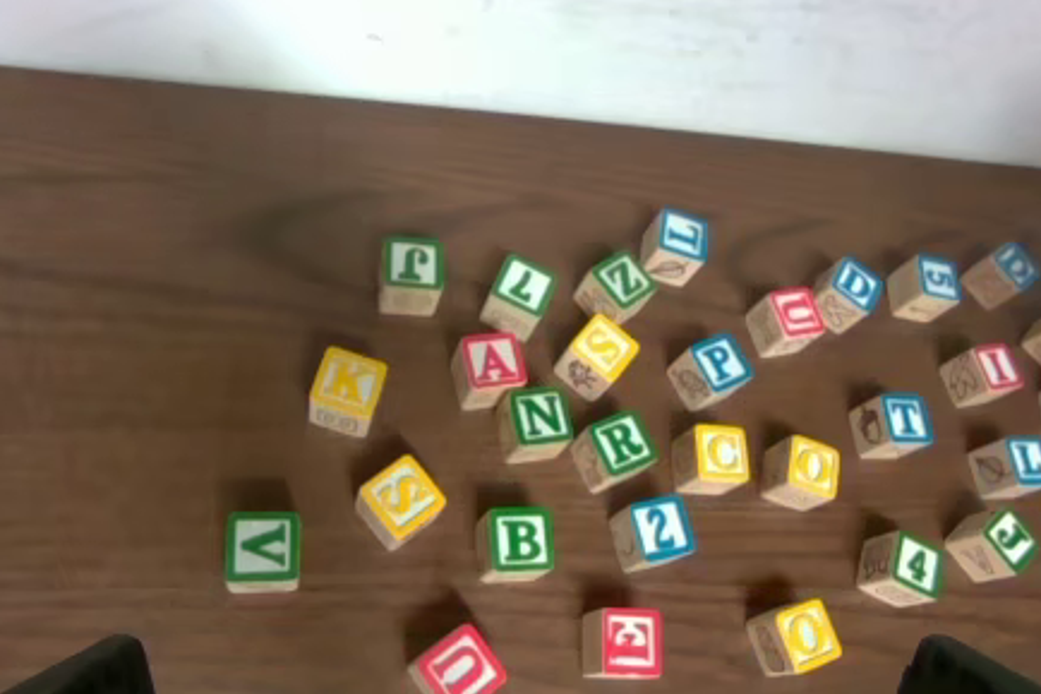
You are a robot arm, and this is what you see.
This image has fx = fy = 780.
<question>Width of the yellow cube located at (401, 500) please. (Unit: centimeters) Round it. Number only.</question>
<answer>3</answer>
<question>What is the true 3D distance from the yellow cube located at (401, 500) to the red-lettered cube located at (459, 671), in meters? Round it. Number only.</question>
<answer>0.08</answer>
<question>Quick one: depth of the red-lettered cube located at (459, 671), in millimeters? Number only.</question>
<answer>337</answer>
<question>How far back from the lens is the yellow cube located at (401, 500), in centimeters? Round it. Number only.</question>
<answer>36</answer>
